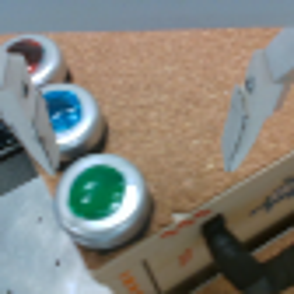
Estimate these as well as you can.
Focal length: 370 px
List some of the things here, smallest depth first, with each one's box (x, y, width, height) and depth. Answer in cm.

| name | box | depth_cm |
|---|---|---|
| green push button | [70, 164, 56, 56] | 25.3 |
| blue push button | [46, 91, 38, 42] | 29.2 |
| black plastic part | [203, 217, 73, 77] | 32.2 |
| black plastic part | [164, 214, 130, 80] | 50.7 |

